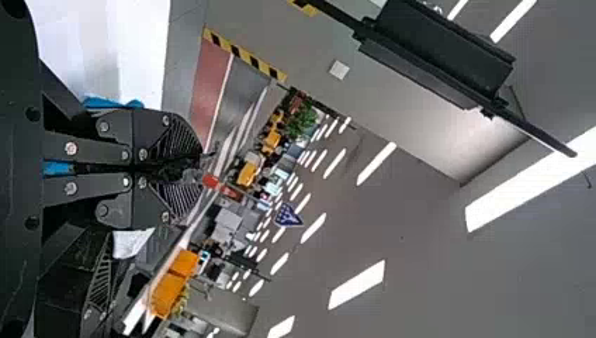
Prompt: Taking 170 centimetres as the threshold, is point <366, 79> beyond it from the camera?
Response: Yes

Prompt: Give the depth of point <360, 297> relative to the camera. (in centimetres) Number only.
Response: 346.1

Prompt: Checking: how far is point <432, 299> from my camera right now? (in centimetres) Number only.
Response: 241.0

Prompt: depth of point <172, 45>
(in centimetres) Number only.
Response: 222.6

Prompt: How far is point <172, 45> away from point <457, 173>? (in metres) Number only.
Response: 2.608

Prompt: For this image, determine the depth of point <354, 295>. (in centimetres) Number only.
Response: 360.5

